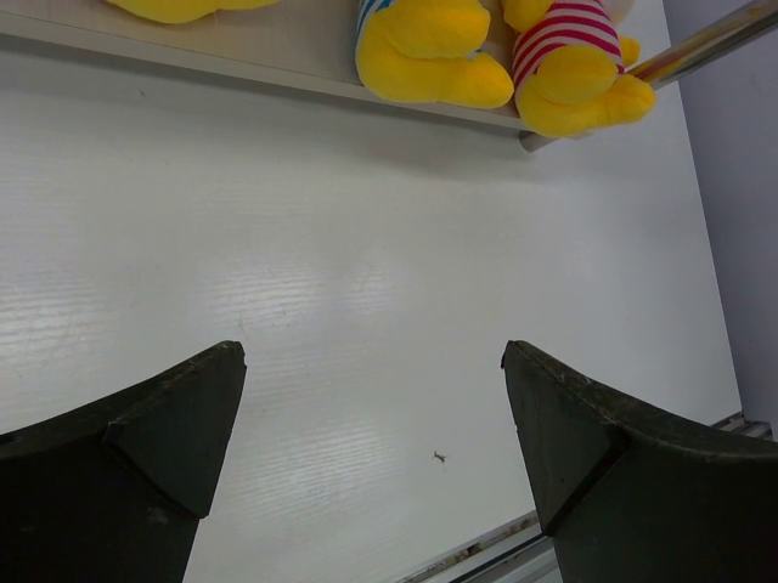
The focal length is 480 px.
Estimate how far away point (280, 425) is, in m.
0.307
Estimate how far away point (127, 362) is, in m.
0.266
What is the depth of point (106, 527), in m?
0.079
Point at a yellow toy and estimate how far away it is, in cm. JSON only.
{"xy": [419, 55], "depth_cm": 25.9}
